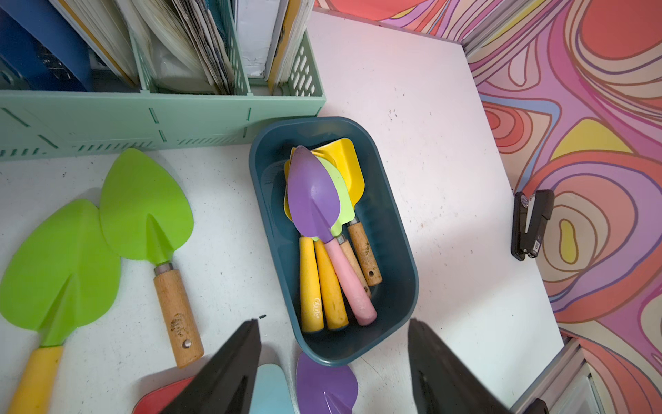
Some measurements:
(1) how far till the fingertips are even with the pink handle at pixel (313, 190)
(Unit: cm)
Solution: 17.7
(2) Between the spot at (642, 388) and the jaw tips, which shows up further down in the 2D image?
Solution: the spot at (642, 388)
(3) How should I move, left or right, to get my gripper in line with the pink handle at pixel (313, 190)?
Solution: left
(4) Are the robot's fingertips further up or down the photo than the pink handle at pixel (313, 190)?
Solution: down
